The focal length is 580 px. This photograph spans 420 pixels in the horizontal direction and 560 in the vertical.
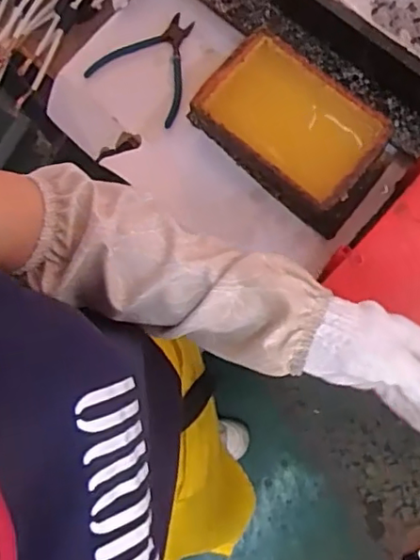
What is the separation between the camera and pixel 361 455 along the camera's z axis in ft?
4.544

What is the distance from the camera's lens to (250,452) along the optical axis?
1.424 m

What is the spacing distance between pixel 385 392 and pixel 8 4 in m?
0.684

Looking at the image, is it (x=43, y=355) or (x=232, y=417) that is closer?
(x=43, y=355)

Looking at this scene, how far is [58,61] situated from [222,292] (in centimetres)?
49.1

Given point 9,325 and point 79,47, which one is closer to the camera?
point 9,325

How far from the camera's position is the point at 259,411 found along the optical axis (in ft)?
4.675

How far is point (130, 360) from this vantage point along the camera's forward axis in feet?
1.134

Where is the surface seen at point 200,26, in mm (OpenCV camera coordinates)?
(-12, -322, 713)

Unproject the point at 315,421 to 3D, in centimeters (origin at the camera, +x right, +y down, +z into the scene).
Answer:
(25.8, 33.7, 140.6)

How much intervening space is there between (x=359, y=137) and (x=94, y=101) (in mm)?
332

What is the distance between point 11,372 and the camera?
271 mm

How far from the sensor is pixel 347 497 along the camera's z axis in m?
1.367

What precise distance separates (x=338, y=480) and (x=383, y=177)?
0.926m

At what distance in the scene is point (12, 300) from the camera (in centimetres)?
28.8

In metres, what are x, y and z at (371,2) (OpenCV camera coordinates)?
(0.183, -0.315, 0.616)

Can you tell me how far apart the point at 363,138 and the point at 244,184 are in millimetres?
152

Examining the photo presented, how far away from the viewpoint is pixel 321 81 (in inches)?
24.94

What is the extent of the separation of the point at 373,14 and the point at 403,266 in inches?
11.57

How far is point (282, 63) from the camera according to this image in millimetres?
639

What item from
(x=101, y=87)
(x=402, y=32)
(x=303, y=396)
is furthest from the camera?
(x=303, y=396)

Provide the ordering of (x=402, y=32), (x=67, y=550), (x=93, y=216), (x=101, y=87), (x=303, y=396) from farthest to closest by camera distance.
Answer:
(x=303, y=396) > (x=101, y=87) > (x=402, y=32) > (x=93, y=216) > (x=67, y=550)

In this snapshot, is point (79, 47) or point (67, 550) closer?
point (67, 550)
